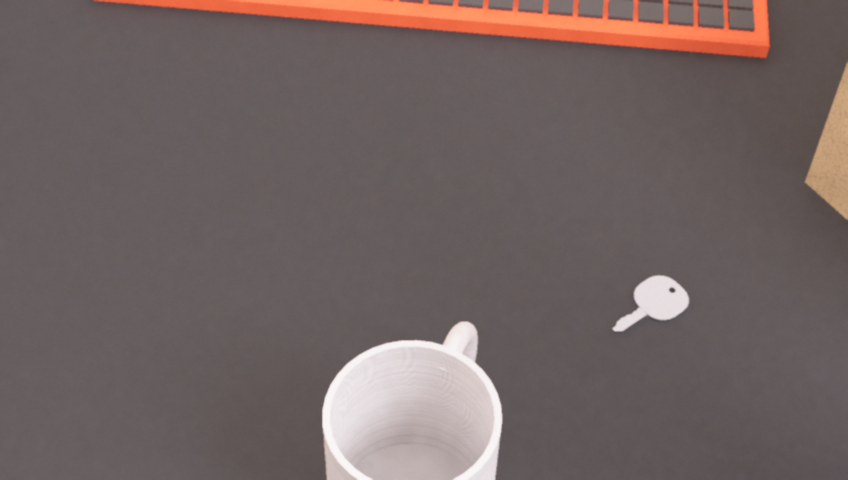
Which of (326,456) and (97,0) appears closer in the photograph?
(326,456)

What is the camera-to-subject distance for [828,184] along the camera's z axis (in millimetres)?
816

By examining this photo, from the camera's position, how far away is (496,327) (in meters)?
0.77

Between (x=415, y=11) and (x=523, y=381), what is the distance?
10.74 inches

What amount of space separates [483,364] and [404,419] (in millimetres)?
72

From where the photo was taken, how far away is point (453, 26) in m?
0.90

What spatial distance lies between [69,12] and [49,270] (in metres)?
0.21

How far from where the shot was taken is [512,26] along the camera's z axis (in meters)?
0.90

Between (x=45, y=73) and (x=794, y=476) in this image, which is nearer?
(x=794, y=476)

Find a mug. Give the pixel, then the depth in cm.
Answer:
[413,413], 69.3 cm

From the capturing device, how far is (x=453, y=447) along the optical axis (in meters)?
0.70

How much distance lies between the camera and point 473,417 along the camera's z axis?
66.7cm

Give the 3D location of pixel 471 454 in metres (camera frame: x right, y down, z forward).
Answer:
(0.023, 0.105, 0.693)

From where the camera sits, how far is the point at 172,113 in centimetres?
85.9

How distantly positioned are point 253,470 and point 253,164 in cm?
20.3

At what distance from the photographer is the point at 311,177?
0.83 m

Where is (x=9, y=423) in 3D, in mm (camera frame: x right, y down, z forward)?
(-212, 94, 724)

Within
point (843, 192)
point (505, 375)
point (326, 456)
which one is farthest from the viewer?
point (843, 192)
